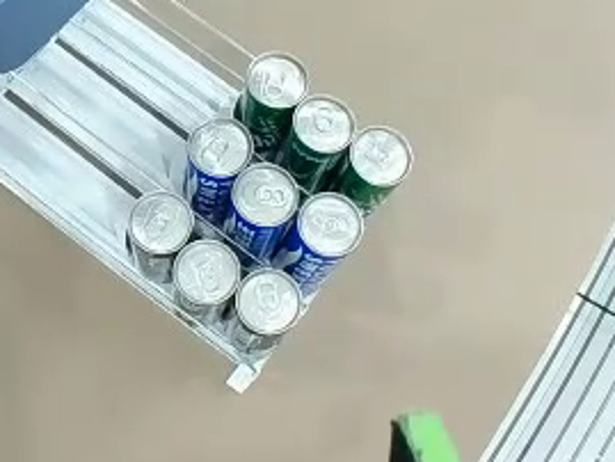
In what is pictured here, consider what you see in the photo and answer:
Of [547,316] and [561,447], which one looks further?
[561,447]

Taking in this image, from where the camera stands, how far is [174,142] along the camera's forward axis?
77.4 cm

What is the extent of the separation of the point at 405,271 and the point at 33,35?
434 mm

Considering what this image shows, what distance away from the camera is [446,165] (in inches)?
32.44

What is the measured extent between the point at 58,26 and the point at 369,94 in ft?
1.297

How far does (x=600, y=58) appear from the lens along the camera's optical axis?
2.951ft

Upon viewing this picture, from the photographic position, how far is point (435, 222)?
80.7cm

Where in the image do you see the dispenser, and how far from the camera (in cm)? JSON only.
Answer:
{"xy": [58, 108], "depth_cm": 76.2}

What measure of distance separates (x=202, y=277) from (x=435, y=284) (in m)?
0.263

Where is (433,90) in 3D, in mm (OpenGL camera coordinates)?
(133, 144, -845)

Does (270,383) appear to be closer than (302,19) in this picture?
Yes

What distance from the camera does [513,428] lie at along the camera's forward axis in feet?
2.962

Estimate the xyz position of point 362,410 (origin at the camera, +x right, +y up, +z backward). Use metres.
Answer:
(0.053, -0.164, -0.745)

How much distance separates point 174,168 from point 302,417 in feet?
0.854

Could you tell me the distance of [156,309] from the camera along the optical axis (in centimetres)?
73.5

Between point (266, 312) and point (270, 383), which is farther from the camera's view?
point (270, 383)

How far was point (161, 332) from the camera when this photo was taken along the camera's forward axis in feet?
2.396

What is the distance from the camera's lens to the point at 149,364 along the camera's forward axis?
721mm
